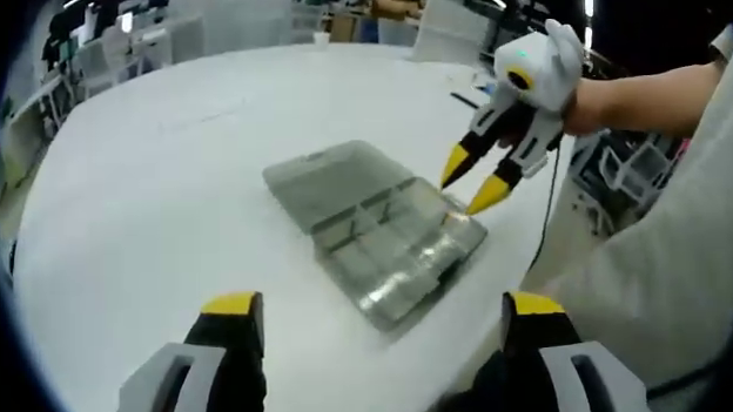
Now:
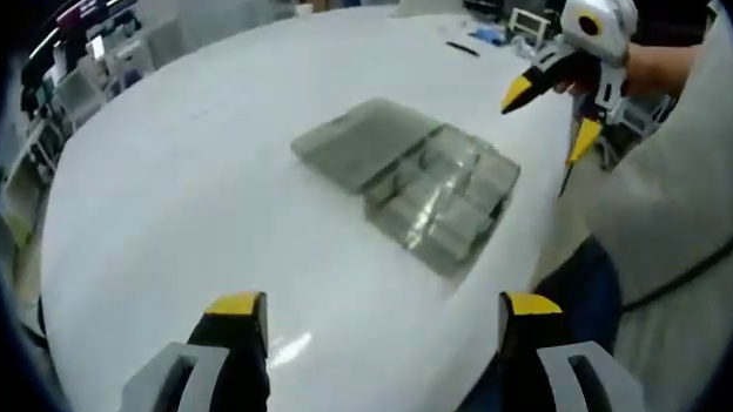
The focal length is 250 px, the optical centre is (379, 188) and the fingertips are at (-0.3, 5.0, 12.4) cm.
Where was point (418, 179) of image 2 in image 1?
[373, 229]
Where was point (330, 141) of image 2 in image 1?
[299, 176]
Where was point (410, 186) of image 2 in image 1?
[365, 235]
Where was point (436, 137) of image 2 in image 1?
[405, 190]
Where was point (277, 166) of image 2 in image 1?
[246, 190]
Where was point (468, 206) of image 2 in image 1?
[421, 264]
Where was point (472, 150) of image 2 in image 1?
[442, 208]
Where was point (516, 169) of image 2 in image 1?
[482, 233]
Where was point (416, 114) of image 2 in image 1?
[391, 163]
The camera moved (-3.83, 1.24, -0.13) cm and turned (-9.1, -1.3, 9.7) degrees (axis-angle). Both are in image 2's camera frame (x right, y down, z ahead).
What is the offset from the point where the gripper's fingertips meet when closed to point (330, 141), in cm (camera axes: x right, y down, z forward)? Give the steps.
In image 1: (299, 176)
Lens distortion: small
With the camera's turn undone = (299, 176) rotated by (9.1, 1.3, -9.7) degrees = (300, 149)
Parallax in x = 300 - 330 = -30 px
Pixels from centre = 300 - 379 = -79 px
Depth = (focal length × move right - pixels from centre × move ahead) / parallax = (250 × (-3.83) - (-79) × (-0.13)) / (-30) = (-957.5 - 10.27) / (-30) = -967.77 / (-30) = 32.3 cm
Right of the camera ≈ -6.5 cm
Down from the camera ≈ -6.2 cm
Offset = (right, down, depth) - fingertips = (-6.5, -6.2, 32.3) - (-0.3, 5.0, 12.4) = (-6.2, -11.2, 19.9) cm
Between the fingers? no
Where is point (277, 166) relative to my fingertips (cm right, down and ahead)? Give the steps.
In image 1: (246, 190)
Lens distortion: too large to triangulate
Estimated depth ≈ 30.3 cm
Right of the camera ≈ -13.1 cm
Down from the camera ≈ -2.9 cm
Offset = (right, down, depth) - fingertips = (-13.1, -2.9, 30.3) - (-0.3, 5.0, 12.4) = (-12.8, -7.9, 17.9) cm
Between the fingers? no
